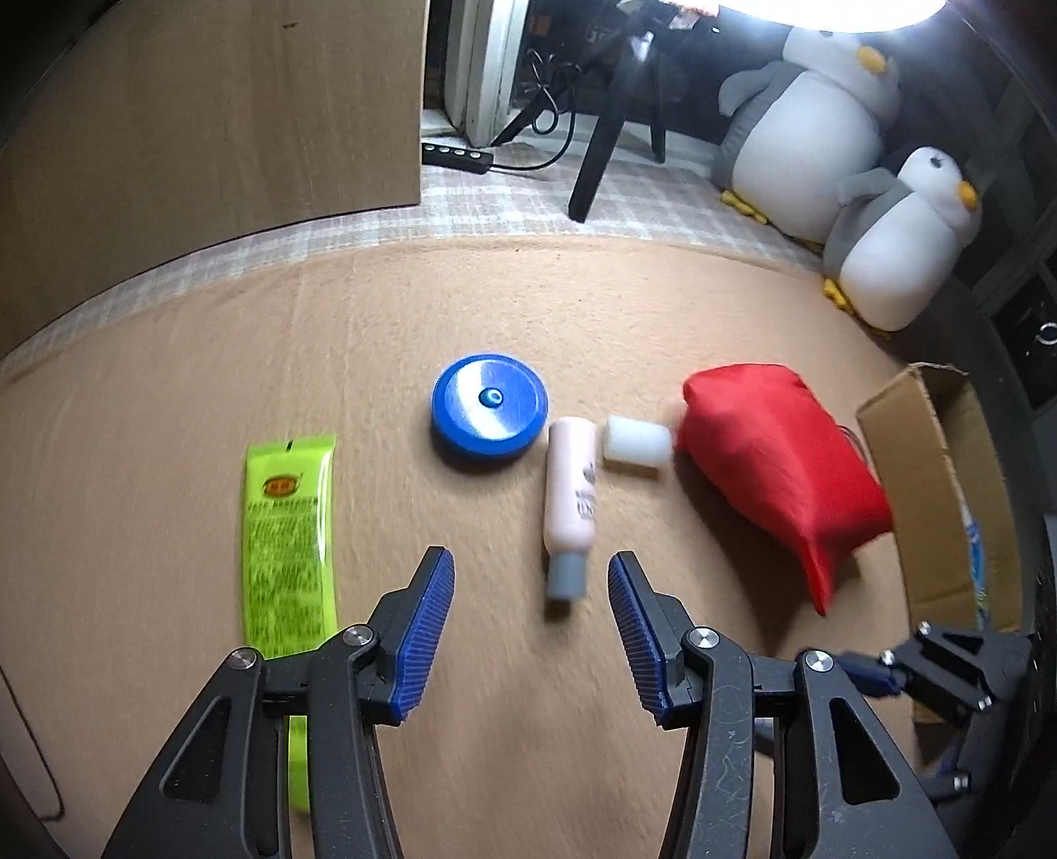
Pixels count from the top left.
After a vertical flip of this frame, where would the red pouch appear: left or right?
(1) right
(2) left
(1) right

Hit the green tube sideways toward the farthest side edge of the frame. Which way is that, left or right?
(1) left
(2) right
(2) right

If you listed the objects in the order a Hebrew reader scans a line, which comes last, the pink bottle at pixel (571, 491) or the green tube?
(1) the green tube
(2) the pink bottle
(1) the green tube

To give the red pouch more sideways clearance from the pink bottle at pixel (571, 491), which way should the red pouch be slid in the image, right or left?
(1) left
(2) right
(2) right

